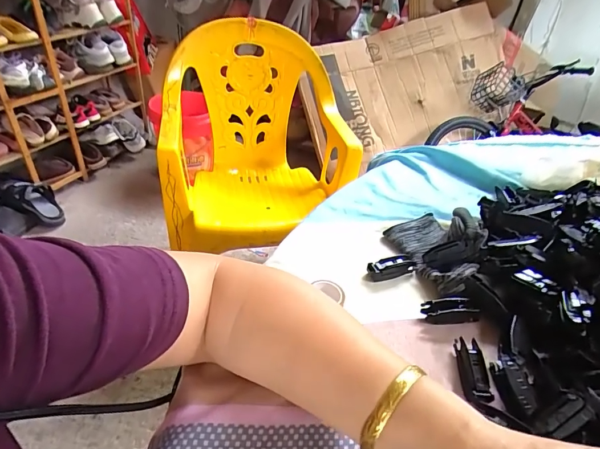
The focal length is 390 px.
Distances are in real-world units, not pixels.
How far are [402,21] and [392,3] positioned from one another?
0.34 meters

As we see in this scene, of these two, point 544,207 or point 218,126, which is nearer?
point 544,207

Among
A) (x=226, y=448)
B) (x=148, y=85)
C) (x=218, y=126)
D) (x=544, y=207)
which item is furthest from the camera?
(x=148, y=85)

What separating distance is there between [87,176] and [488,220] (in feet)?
6.97

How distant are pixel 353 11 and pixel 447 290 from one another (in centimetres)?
226.3

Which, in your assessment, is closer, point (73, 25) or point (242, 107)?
point (242, 107)

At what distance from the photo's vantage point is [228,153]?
55.43 inches

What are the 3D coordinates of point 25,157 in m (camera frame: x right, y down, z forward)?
(-1.206, -0.294, 1.698)

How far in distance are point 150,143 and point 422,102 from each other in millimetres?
1550

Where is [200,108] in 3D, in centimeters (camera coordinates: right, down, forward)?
(-47.3, -55.1, 183.7)

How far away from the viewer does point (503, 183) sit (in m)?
0.52

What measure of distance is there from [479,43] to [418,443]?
2390 mm

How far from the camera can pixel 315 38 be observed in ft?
8.35

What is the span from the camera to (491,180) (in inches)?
20.70

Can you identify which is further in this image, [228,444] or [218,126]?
[218,126]

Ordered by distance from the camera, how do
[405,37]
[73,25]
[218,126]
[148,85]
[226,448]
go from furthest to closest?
[148,85] → [405,37] → [73,25] → [218,126] → [226,448]

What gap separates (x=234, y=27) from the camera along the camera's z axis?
4.214 feet

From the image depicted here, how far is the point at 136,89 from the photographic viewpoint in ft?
7.59

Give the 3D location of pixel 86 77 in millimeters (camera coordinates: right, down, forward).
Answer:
(-1051, -722, 1902)

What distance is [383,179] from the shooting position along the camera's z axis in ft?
1.72

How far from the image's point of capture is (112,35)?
1.98 metres

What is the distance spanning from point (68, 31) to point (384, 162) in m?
1.92

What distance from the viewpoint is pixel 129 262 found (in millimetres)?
244
